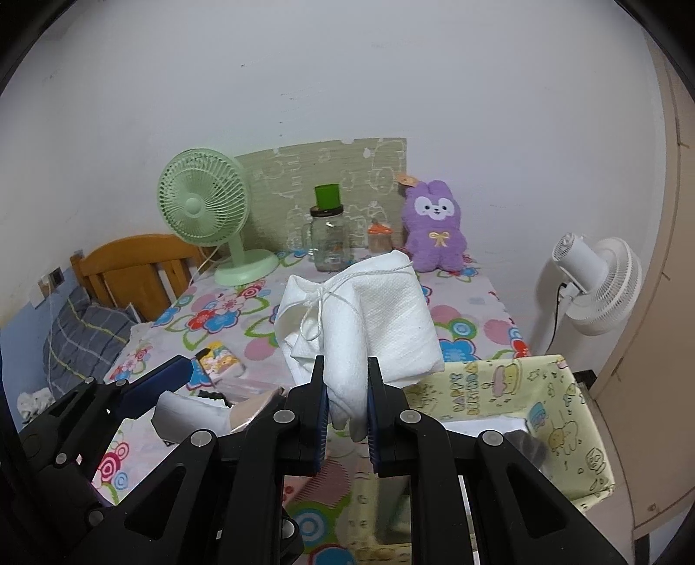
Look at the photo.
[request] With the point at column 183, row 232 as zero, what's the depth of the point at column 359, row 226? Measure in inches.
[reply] About 8 inches further away.
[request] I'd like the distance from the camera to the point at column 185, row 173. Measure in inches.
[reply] Maybe 16 inches.
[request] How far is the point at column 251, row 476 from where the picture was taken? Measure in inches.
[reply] Somewhere near 2 inches.
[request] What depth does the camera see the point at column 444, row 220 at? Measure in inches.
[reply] The depth is 21 inches.
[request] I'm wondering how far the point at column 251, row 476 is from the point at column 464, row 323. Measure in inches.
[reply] Best guess: 16 inches.
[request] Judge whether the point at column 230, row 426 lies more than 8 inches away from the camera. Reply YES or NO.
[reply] NO
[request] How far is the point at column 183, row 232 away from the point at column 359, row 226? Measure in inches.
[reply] Around 17 inches.
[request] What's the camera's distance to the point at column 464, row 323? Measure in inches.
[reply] 16 inches.
